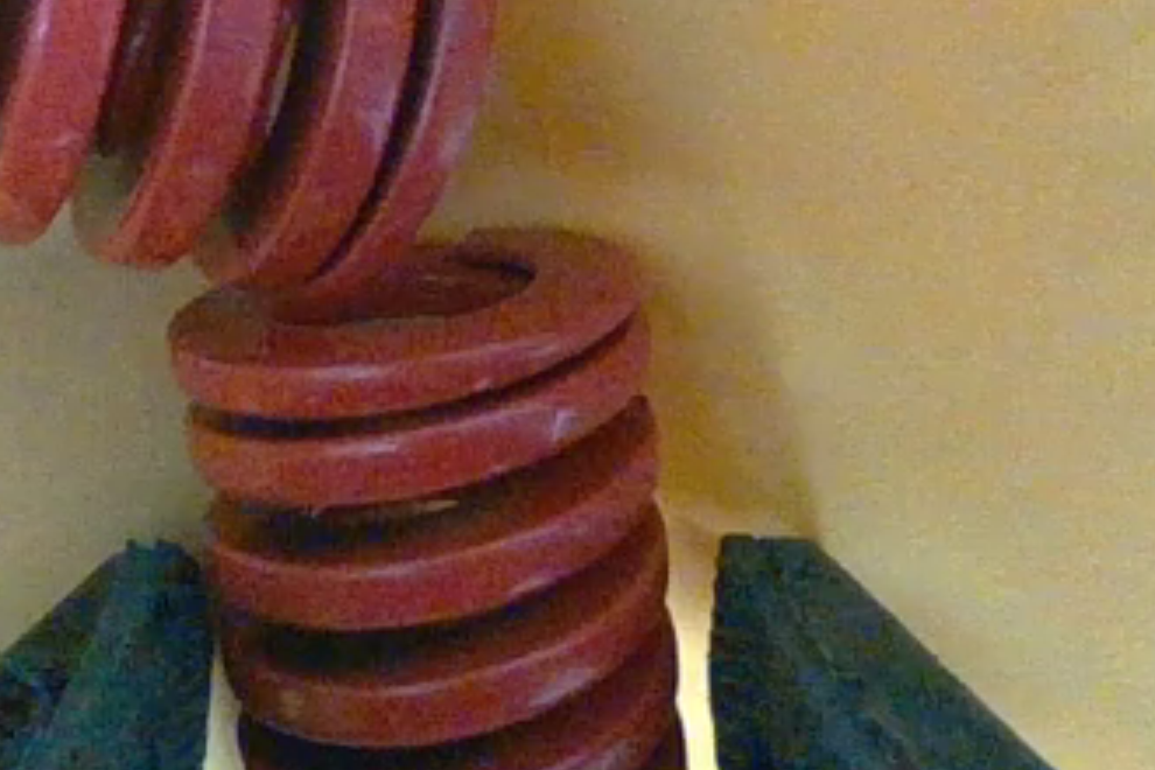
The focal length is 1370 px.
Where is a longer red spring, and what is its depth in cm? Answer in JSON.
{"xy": [239, 1], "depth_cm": 6.8}
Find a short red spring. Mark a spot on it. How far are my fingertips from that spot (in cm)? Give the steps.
Where the fingertips would meet: at (476, 673), depth ≈ 9.5 cm
Short red spring: at (439, 565), depth ≈ 7.9 cm
Ahead = object depth - fingertip depth = 7.9 - 9.5 = -1.6 cm
Right of the fingertips ≈ -0.2 cm
Down from the fingertips ≈ -1.2 cm
Straight-line distance = √(ahead² + right² + down²) = √((-1.6)² + (-0.2)² + (-1.2)²) = 2.0 cm
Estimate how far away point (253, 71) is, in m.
0.07
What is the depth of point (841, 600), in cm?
7.8
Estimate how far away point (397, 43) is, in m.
0.07
